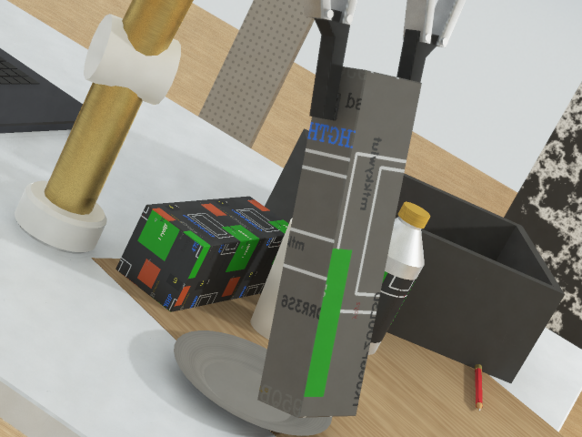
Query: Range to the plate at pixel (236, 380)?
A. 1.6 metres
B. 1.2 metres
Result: B. 1.2 metres
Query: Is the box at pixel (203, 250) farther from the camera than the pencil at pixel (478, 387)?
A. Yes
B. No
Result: B. No
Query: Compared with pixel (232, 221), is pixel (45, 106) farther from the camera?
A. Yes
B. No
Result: A. Yes
